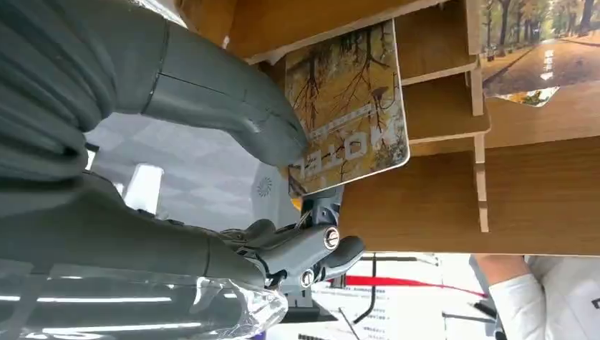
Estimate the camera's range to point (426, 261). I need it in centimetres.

The camera is 513.0 cm from point (426, 261).

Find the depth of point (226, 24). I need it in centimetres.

Roughly 13.4 cm.

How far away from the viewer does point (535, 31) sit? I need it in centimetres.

About 12.5 cm.

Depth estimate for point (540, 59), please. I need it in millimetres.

The depth is 130 mm.

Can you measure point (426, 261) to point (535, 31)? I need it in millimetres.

I get 5619 mm.

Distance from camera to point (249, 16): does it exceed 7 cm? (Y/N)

Y

